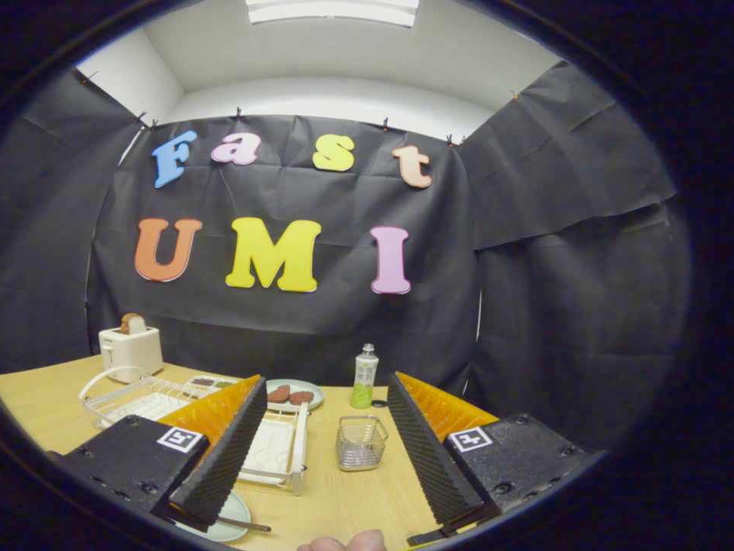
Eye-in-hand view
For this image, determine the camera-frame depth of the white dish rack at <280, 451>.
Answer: The white dish rack at <280, 451> sits about 30.8 centimeters away.
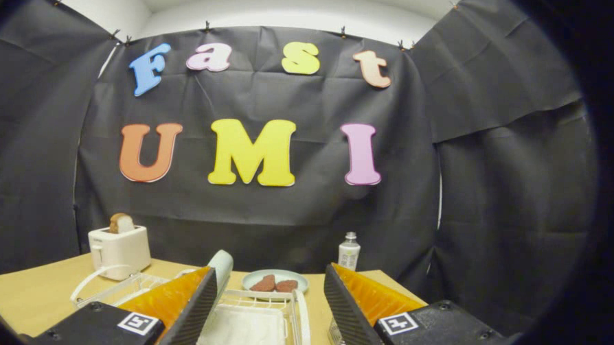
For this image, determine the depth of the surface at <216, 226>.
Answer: The surface at <216, 226> sits about 79.4 centimeters away.
